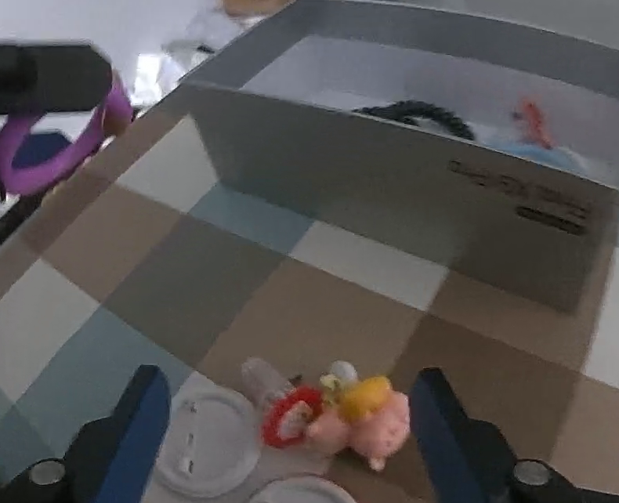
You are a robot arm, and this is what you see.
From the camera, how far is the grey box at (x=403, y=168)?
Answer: 0.159 m
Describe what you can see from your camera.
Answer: A gripper is over a checked surface with a small pink and yellow figure, a red ring-shaped item and round white discs, with an open grey box holding a few items behind them.
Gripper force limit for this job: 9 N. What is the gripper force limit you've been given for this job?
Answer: 9 N
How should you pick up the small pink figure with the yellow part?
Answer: Close the fingers gently around its pink body so it isn't squeezed too hard or knocked away.
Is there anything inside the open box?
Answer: Yes, there are some items inside it.
